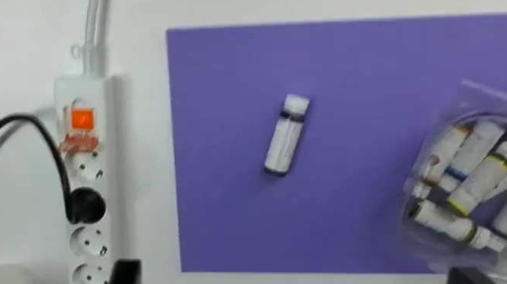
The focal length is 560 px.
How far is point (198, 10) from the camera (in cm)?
52.4
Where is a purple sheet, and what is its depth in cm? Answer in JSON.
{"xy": [364, 132], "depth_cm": 54.8}
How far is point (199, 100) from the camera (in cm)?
55.3
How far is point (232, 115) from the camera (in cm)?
55.5
